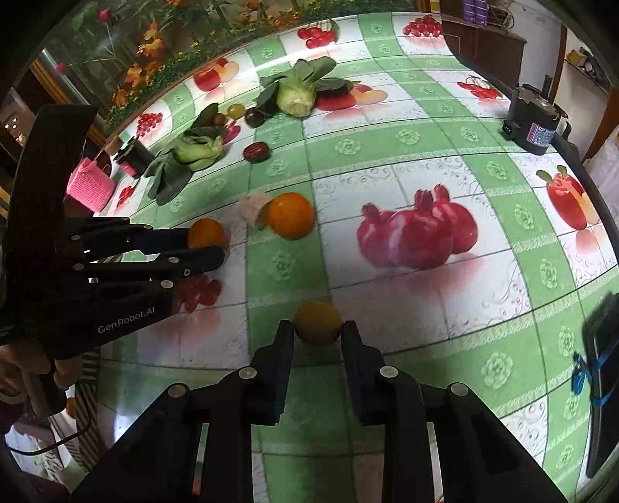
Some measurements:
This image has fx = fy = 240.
Quick check: width of the orange fruit at <289, 212>? [cm] No need to be exact.
About 3 cm across.
For this image, determine the depth of the orange fruit at <289, 212>. [cm] No need to be exact.
I'd say 15 cm.
